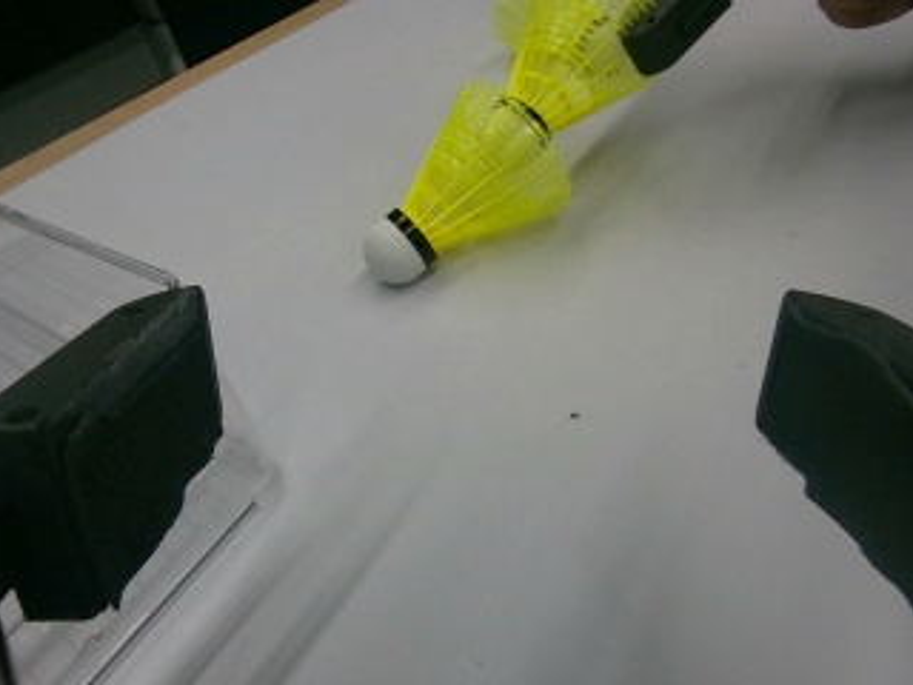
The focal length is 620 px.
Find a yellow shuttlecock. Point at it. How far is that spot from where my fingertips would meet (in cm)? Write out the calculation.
Where the fingertips would meet: at (500, 353), depth ≈ 11.2 cm
Yellow shuttlecock: at (577, 75), depth ≈ 25.2 cm
Ahead = object depth − fingertip depth = 25.2 − 11.2 = 14.0 cm
Right of the fingertips ≈ 4.4 cm
Down from the fingertips ≈ -11.1 cm
Distance = √(ahead² + right² + down²) = √(14.0² + 4.4² + (-11.1)²) = 18.4 cm
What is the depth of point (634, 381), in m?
0.202
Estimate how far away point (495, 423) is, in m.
0.199
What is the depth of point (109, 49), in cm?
163.4
